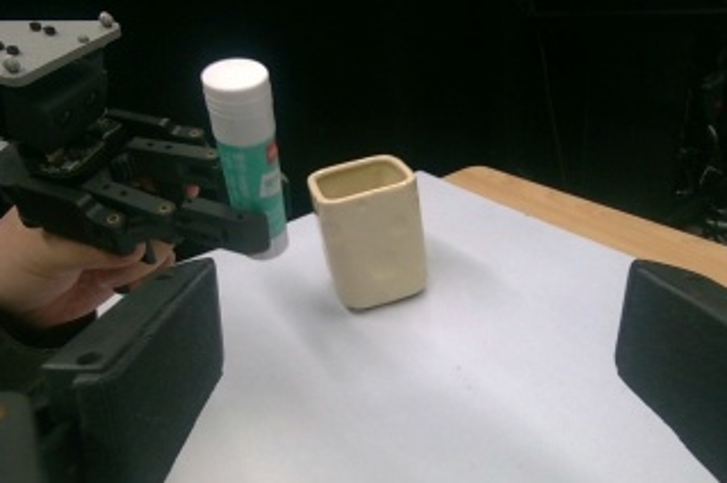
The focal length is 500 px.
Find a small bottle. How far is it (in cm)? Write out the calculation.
Position in the image: (235, 78)
Edges: (222, 163), (276, 153)
Span in the image = sqrt((276 - 222)^2 + (163 - 153)^2) = 55 px
Physical span: about 2.3 cm
Depth = focal length * physical span / span in the image = 500 * 2.3 / 55 = 20.9 cm
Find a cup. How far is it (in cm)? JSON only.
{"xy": [390, 254], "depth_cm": 40.4}
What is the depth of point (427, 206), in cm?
59.1
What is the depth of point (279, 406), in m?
0.346
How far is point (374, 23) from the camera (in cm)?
118.3
